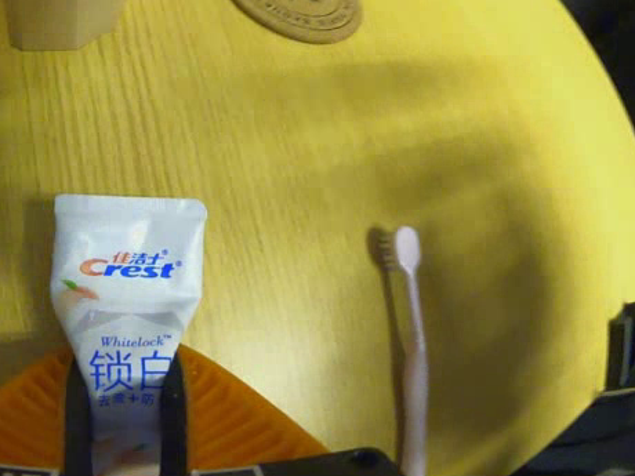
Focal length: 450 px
> Where along the depth axis is the pink toothbrush seen at (414, 384), counting from the camera?
1) 91.8 centimetres 2) 35.3 centimetres 3) 56.9 centimetres 4) 21.9 centimetres
4) 21.9 centimetres
> Depth reading at the toothpaste tube seen at (129, 320)?
1) 3.7 centimetres 2) 22.0 centimetres 3) 12.1 centimetres 4) 6.7 centimetres
3) 12.1 centimetres
> Tell me the distance from the viewpoint to the point at (476, 84).
1) 29.6 centimetres 2) 99.3 centimetres 3) 54.2 centimetres
1) 29.6 centimetres
